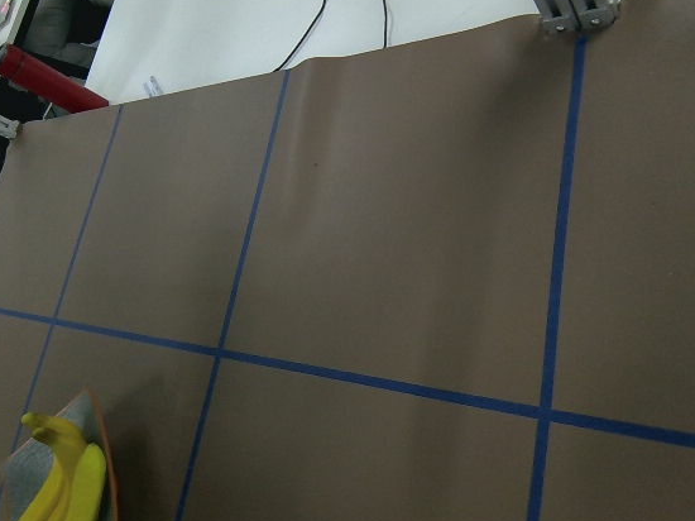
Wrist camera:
> How far away from the viewer does the surface at (67, 378) sit?
[A] 2215 mm [B] 1407 mm [C] 568 mm [D] 894 mm
[D]
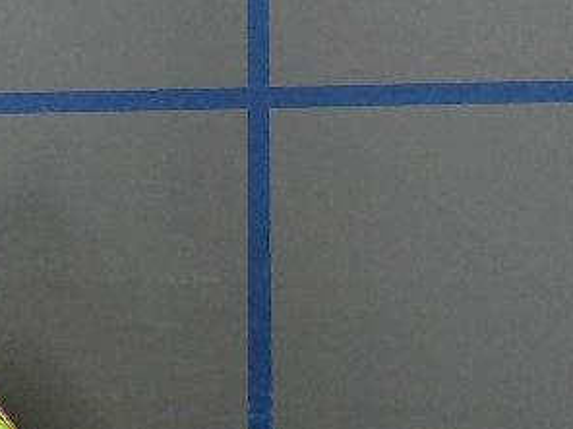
> How far away from the viewer does the surface at (519, 300) sit?
[A] 390 mm [B] 235 mm [C] 646 mm
[A]
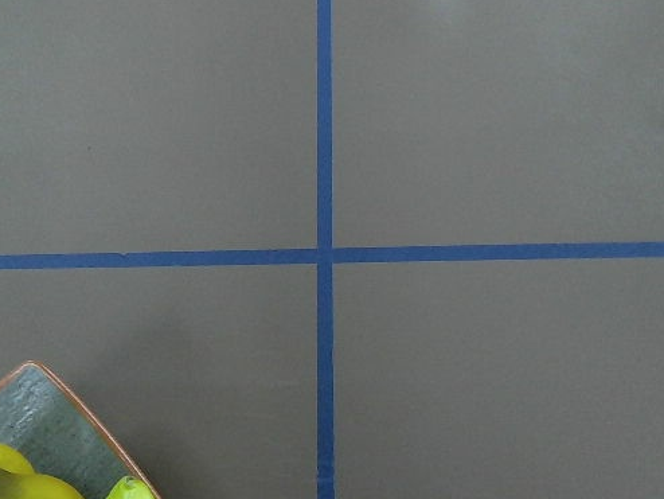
> How far away from the viewer does the surface at (191, 131) sit?
[A] 925 mm [B] 436 mm [C] 206 mm
[B]
